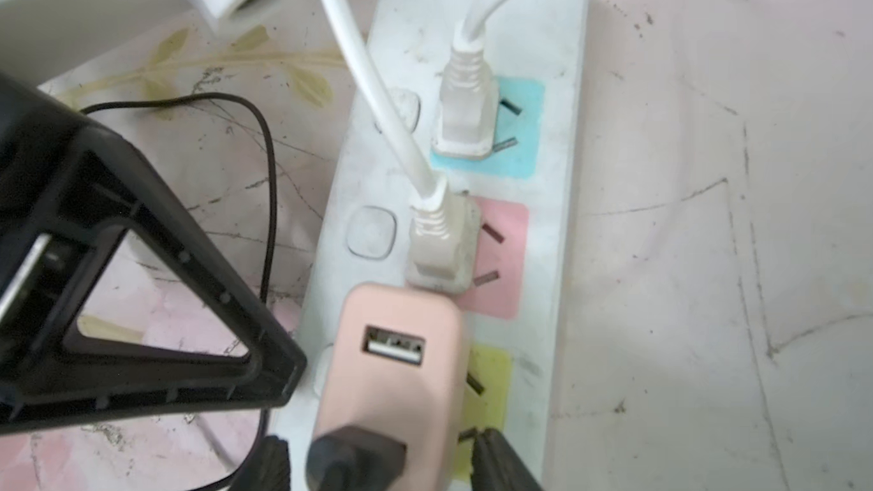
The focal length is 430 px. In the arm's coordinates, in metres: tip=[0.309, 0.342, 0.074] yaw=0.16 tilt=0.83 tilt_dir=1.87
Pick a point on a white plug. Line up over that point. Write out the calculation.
White plug: at (465, 124)
Spot straight below the gripper: (378, 457)
Gap right in the image ≈ 0.025 m
Gap up in the image ≈ 0.086 m
Image right, in the arm's axes = (cos(yaw), sin(yaw)) = (cos(0.16), sin(0.16)) = (0.987, 0.159)
Image up, in the arm's axes = (-sin(yaw), cos(yaw)) = (-0.159, 0.987)
Move = gap right × image right + gap up × image up = 0.025 × (0.987, 0.159) + 0.086 × (-0.159, 0.987) = (0.011, 0.089) m
Target = tip + move = (0.309, 0.342) + (0.011, 0.089) = (0.320, 0.431) m
Distance to move = √(0.011² + 0.089²) = 0.090 m
Lined up before moving (within 0.02 m)? 0.090 ≥ 0.02, so no
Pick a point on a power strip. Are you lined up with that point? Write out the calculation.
Power strip: at (516, 182)
Spot straight below the gripper: (378, 457)
Gap right in the image ≈ 0.041 m
Gap up in the image ≈ 0.072 m
Image right, in the arm's axes = (cos(yaw), sin(yaw)) = (cos(0.16), sin(0.16)) = (0.987, 0.159)
Image up, in the arm's axes = (-sin(yaw), cos(yaw)) = (-0.159, 0.987)
Move = gap right × image right + gap up × image up = 0.041 × (0.987, 0.159) + 0.072 × (-0.159, 0.987) = (0.029, 0.078) m
Target = tip + move = (0.309, 0.342) + (0.029, 0.078) = (0.338, 0.420) m
Distance to move = √(0.029² + 0.078²) = 0.083 m
Lined up (within 0.02 m)? 0.083 ≥ 0.02, so no
